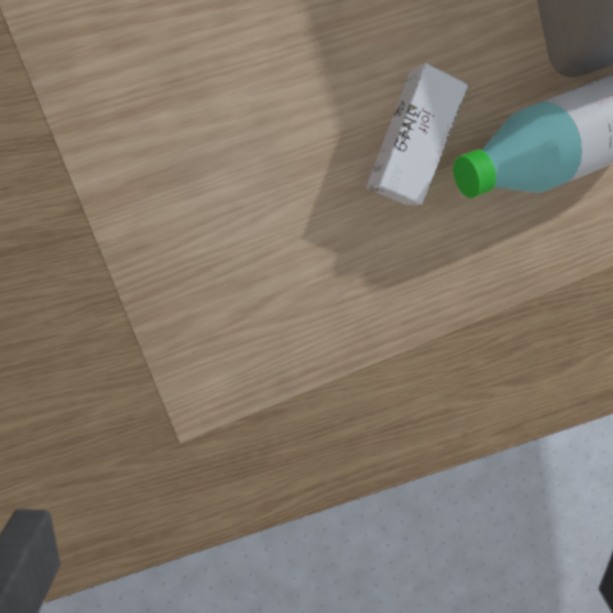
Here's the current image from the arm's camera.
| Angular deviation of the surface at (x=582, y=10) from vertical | 0 deg |
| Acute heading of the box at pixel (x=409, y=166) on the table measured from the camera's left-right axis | 69 deg |
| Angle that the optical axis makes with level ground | 72 deg |
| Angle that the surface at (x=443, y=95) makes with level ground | 0 deg |
